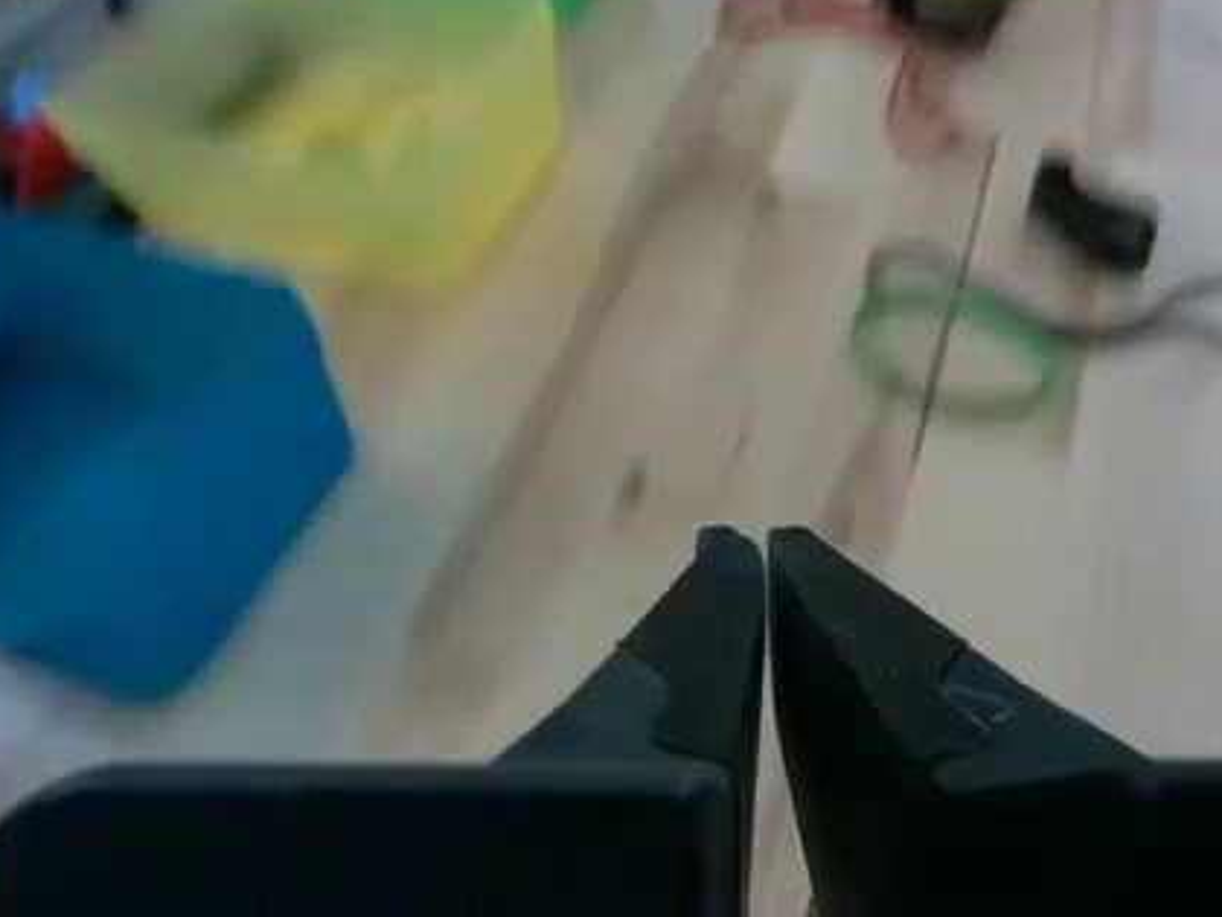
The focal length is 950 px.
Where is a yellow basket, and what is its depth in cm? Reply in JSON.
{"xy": [309, 114], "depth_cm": 46.2}
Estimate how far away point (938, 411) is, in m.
0.302
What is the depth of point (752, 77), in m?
0.432
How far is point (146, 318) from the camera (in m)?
0.334
